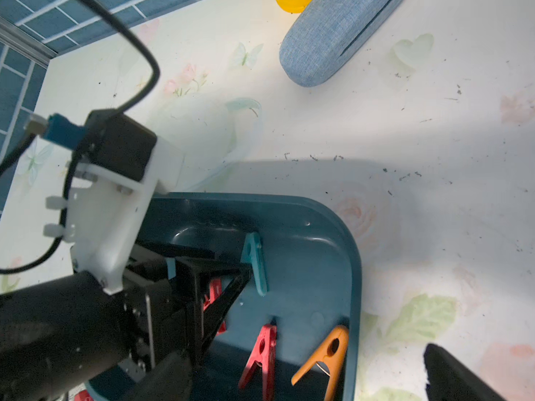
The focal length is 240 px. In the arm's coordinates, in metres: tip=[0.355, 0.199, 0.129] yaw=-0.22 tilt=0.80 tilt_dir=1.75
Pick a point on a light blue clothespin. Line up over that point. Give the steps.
Light blue clothespin: at (252, 253)
Where the gripper would land: (355, 323)
Error right in the image ≈ -0.091 m
Error up in the image ≈ 0.055 m
Image right, in the arm's axes = (cos(yaw), sin(yaw)) = (cos(-0.22), sin(-0.22)) = (0.976, -0.218)
Image up, in the arm's axes = (-sin(yaw), cos(yaw)) = (0.218, 0.976)
Move = error right * image right + error up * image up = -0.091 * (0.976, -0.218) + 0.055 * (0.218, 0.976) = (-0.077, 0.074) m
New position = tip + move = (0.355, 0.199) + (-0.077, 0.074) = (0.278, 0.273) m
Length of the move = sqrt((-0.077)^2 + 0.074^2) = 0.107 m
Already lined up (within 0.02 m)? 0.107 >= 0.02, so no
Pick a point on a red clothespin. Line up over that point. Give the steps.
Red clothespin: at (261, 357)
Where the gripper would land: (355, 323)
Error right in the image ≈ -0.077 m
Error up in the image ≈ -0.027 m
Image right, in the arm's axes = (cos(yaw), sin(yaw)) = (cos(-0.22), sin(-0.22)) = (0.976, -0.218)
Image up, in the arm's axes = (-sin(yaw), cos(yaw)) = (0.218, 0.976)
Move = error right * image right + error up * image up = -0.077 * (0.976, -0.218) + (-0.027) * (0.218, 0.976) = (-0.081, -0.010) m
New position = tip + move = (0.355, 0.199) + (-0.081, -0.010) = (0.274, 0.189) m
Length of the move = sqrt((-0.081)^2 + (-0.010)^2) = 0.082 m
Already lined up (within 0.02 m)? 0.082 >= 0.02, so no
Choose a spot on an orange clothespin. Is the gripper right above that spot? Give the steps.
Orange clothespin: at (329, 353)
Where the gripper would land: (355, 323)
Error right in the image ≈ -0.018 m
Error up in the image ≈ -0.019 m
Image right, in the arm's axes = (cos(yaw), sin(yaw)) = (cos(-0.22), sin(-0.22)) = (0.976, -0.218)
Image up, in the arm's axes = (-sin(yaw), cos(yaw)) = (0.218, 0.976)
Move = error right * image right + error up * image up = -0.018 * (0.976, -0.218) + (-0.019) * (0.218, 0.976) = (-0.022, -0.015) m
New position = tip + move = (0.355, 0.199) + (-0.022, -0.015) = (0.333, 0.184) m
Length of the move = sqrt((-0.022)^2 + (-0.015)^2) = 0.027 m
Lined up (within 0.02 m)? 0.027 >= 0.02, so no
